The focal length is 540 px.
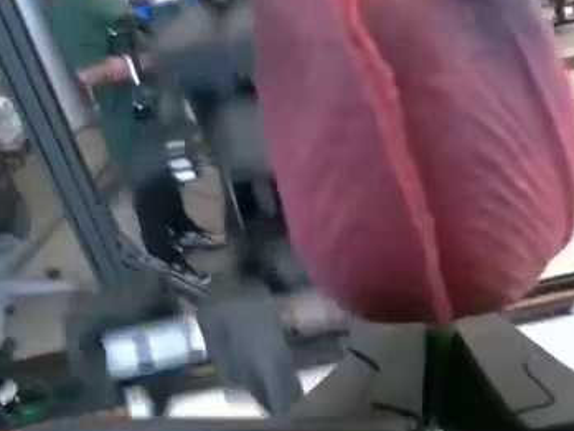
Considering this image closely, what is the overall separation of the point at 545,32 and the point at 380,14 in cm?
2.5

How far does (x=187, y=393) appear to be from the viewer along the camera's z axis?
0.790 meters

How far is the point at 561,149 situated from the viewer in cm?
7.4

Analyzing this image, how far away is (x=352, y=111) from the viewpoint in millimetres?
70

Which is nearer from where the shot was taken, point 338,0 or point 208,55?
point 338,0

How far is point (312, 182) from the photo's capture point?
0.252 feet

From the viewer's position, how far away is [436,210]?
0.071 meters

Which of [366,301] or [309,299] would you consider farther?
[309,299]

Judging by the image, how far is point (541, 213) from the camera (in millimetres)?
74

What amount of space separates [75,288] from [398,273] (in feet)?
10.188

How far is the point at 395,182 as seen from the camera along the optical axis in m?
0.070

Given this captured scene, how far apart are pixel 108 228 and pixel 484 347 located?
64.8 centimetres

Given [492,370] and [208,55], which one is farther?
[208,55]

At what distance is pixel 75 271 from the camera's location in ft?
10.216

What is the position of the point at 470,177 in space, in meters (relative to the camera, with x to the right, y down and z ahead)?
(0.025, -0.005, 0.070)

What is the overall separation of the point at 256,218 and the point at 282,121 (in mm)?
195

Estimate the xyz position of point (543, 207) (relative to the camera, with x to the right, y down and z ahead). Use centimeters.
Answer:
(3.8, -0.1, 7.4)

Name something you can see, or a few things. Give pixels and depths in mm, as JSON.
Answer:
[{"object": "dark red tulip", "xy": [409, 127], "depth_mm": 69}]
